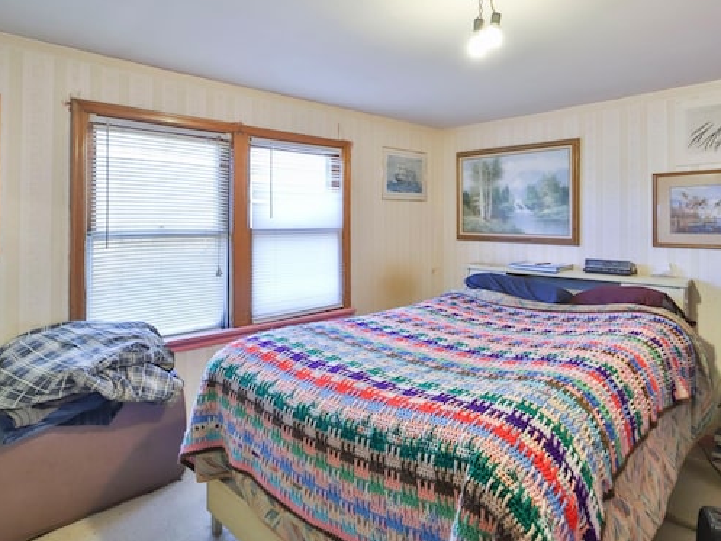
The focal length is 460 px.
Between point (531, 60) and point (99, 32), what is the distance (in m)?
2.25

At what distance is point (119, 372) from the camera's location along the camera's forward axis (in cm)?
212

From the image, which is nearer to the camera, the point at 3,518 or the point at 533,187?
the point at 3,518

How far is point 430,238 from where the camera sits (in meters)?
4.41

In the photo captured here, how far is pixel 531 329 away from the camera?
2.47m

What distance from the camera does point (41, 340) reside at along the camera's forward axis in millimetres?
2170

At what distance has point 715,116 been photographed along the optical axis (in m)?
2.99

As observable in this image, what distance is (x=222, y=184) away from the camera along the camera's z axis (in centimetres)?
301

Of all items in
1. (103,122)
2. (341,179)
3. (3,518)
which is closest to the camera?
(3,518)

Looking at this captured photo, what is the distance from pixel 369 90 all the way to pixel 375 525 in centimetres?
265

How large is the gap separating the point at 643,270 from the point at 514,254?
950 mm

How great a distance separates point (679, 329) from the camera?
2539 millimetres

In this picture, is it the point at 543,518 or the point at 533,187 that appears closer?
the point at 543,518

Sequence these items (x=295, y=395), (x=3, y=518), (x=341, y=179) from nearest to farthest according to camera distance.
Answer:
(x=295, y=395), (x=3, y=518), (x=341, y=179)

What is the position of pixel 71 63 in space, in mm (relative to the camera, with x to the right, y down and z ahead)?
(-1540, -1106, 2332)

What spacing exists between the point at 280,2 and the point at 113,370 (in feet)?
5.92

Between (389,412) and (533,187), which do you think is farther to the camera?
(533,187)

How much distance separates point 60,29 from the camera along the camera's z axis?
6.86ft

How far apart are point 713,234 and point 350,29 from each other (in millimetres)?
2651

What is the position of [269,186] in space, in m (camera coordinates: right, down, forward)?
(-0.66, -0.61, 3.24)

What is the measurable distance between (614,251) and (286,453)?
295 cm

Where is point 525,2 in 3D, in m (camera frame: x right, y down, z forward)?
(0.67, -1.10, 1.87)

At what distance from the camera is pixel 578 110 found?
3.56 meters
